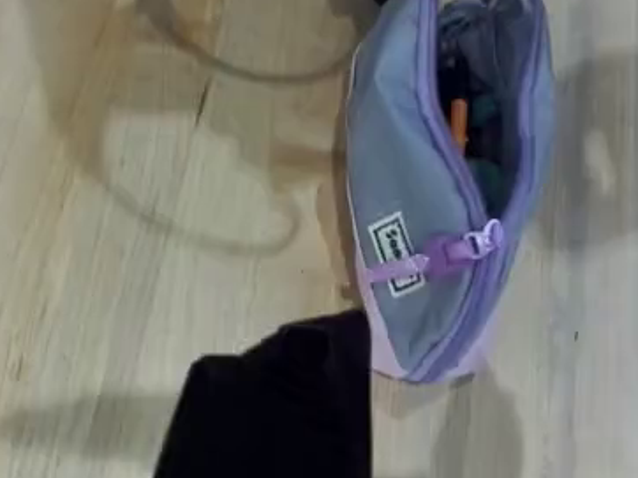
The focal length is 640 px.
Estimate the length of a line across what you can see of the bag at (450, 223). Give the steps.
True size: about 21.5 cm
Edge pixels: (450, 4), (450, 376)
Size in the image = 376 - 4 = 372 px
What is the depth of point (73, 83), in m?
0.36
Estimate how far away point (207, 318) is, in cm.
34.7
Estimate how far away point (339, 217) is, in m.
0.38
